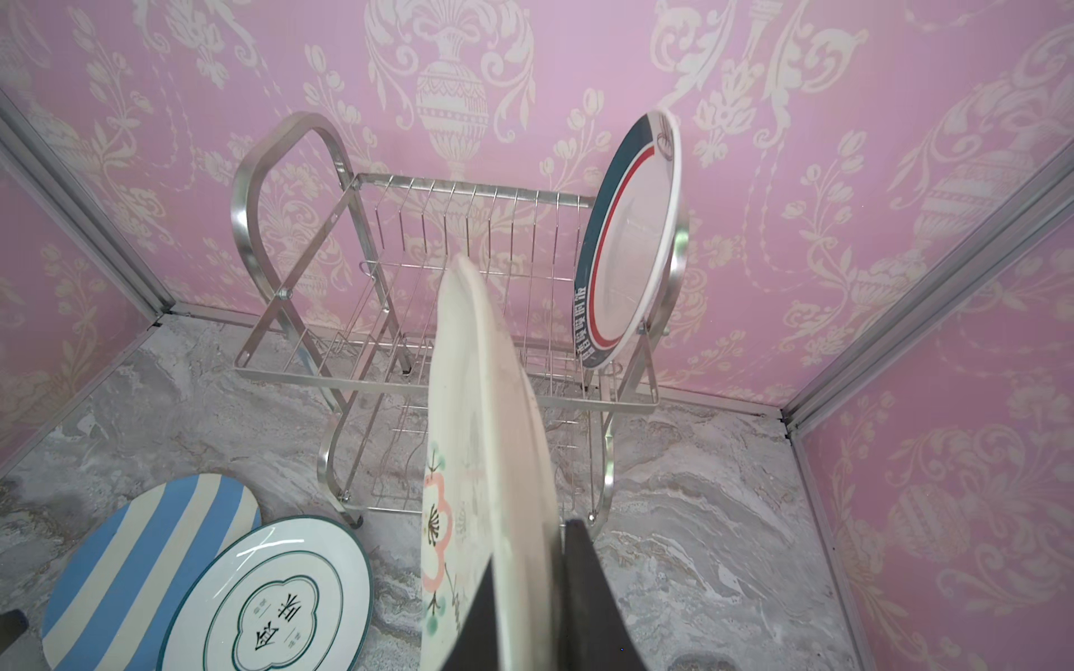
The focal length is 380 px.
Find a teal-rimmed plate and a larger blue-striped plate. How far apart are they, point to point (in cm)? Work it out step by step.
Teal-rimmed plate: pixel (277, 606), depth ≈ 43.7 cm
Larger blue-striped plate: pixel (132, 571), depth ≈ 44.4 cm
Offset in the image plane ≈ 17.9 cm
Depth offset = 44.4 − 43.7 = 0.7 cm
Straight-line distance = √(offset in the image plane² + depth offset²) = √(17.9² + 0.7²) = 17.9 cm
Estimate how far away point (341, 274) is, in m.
0.618
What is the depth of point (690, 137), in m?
0.397
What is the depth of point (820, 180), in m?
0.408
